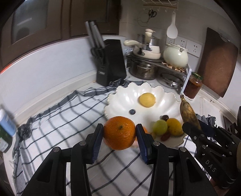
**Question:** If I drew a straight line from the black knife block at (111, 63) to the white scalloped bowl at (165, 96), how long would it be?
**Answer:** Approx. 28.0 cm

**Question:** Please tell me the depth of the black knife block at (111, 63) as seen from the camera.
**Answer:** Approx. 40.0 cm

